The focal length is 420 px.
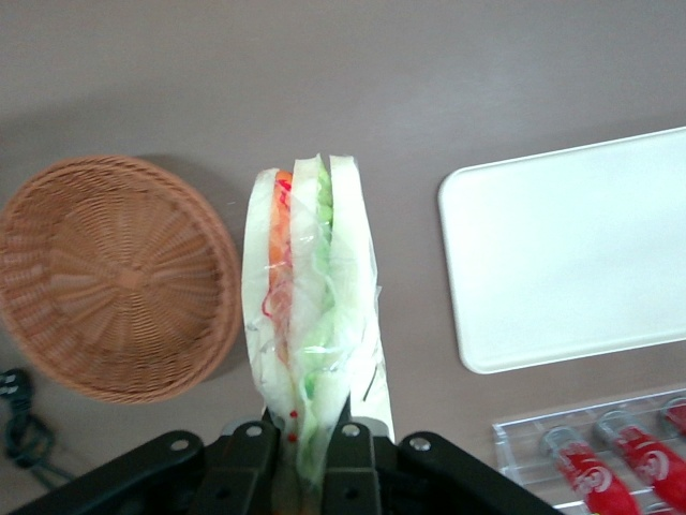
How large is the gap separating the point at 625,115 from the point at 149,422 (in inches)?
28.29

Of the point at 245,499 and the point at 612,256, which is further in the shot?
the point at 612,256

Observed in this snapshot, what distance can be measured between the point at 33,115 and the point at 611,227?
707 millimetres

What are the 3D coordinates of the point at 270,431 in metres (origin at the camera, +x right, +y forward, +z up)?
(-0.021, 0.116, -0.047)

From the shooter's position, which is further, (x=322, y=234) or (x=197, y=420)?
(x=197, y=420)

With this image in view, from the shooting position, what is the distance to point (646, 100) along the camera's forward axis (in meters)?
0.48

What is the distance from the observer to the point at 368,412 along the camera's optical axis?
5.52 inches

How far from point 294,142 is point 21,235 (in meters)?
0.33

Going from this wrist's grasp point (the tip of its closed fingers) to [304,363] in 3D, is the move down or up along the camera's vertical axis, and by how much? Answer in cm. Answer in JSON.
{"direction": "up", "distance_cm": 2.0}

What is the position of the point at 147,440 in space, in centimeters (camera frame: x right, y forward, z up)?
(-27.6, 57.4, -24.6)

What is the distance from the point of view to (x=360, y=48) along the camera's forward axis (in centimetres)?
47.1

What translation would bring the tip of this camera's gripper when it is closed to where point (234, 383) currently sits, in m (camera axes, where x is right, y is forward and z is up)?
(-0.137, 0.391, -0.108)

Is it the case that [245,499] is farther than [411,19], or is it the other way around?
[411,19]

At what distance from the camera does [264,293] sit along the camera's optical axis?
0.506 feet

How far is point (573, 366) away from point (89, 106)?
0.69 metres

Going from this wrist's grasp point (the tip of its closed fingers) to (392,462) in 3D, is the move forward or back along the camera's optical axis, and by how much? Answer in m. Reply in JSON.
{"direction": "back", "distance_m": 0.055}

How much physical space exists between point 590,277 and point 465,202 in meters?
0.19

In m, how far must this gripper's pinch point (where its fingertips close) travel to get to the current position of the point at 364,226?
0.07

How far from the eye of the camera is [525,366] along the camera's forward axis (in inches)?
21.44

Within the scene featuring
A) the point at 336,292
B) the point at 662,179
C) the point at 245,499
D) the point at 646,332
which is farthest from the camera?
the point at 646,332

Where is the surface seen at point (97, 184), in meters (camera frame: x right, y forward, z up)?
(-0.285, 0.473, 0.091)

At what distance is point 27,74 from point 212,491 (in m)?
0.58

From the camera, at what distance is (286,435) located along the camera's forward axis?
0.430 feet

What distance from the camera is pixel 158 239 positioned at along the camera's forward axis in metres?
0.50

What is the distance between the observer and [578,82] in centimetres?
47.7

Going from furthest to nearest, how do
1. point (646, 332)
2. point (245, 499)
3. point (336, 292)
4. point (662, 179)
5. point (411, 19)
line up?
point (646, 332) > point (662, 179) > point (411, 19) > point (336, 292) > point (245, 499)

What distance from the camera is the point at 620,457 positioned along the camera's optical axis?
525 mm
